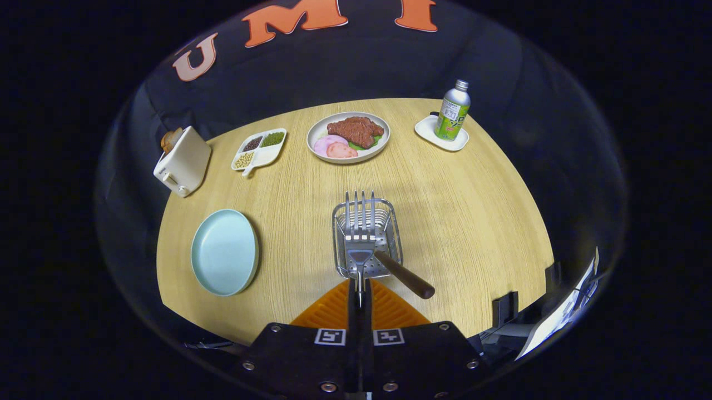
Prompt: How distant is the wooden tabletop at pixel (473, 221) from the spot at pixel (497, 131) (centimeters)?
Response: 69.5

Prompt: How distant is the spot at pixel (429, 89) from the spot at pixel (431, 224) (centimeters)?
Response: 59.2

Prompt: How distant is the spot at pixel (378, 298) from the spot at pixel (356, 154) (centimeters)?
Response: 33.9

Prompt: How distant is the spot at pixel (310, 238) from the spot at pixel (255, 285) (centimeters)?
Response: 16.1

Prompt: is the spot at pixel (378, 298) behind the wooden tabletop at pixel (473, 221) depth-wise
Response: Nope.

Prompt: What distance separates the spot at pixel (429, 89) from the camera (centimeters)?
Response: 50.4

